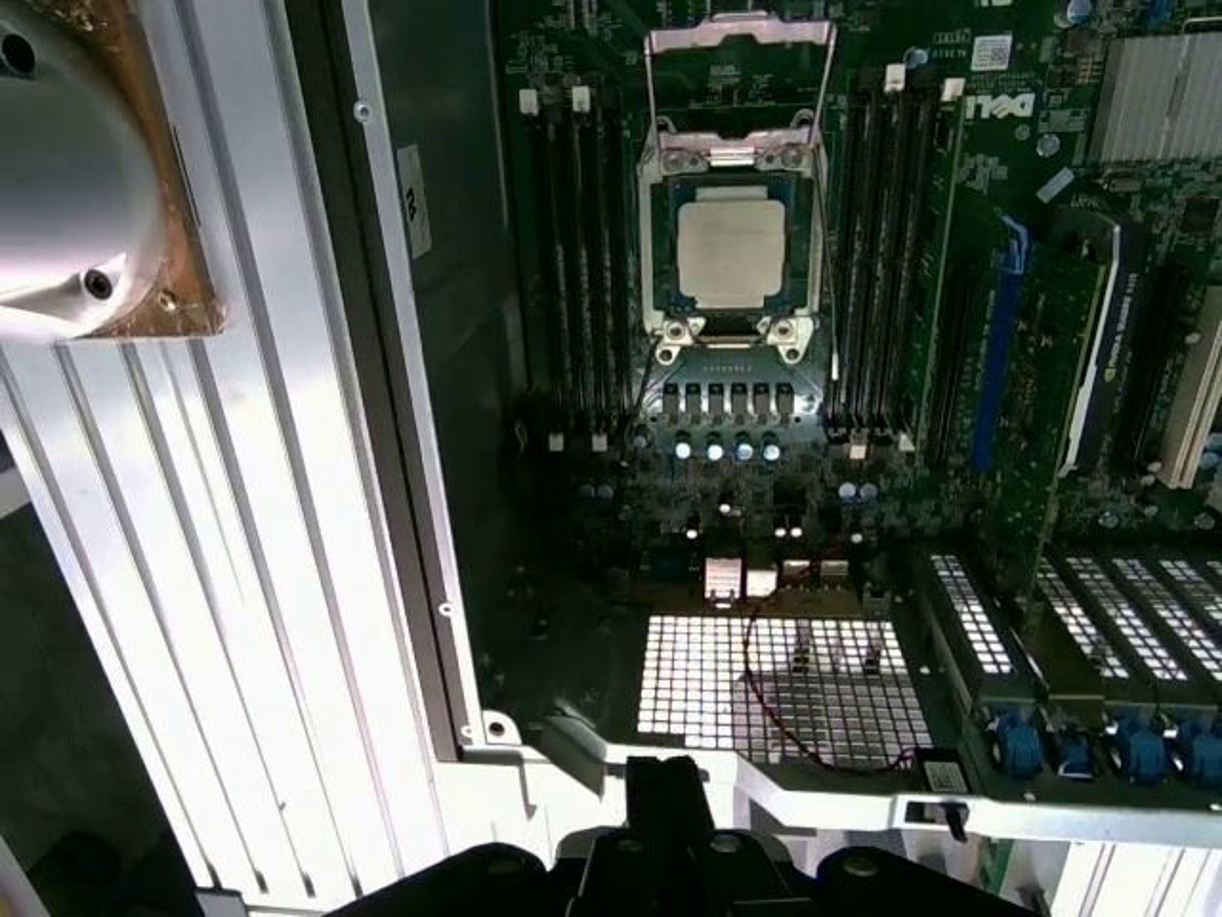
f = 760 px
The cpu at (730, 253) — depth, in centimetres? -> 31.1 centimetres, roughly.
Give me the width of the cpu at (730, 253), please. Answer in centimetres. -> Somewhere near 4.4 centimetres.
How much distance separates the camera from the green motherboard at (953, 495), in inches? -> I'd estimate 14.0 inches.
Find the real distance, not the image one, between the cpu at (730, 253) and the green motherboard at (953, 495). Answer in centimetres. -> Roughly 15.9 centimetres.
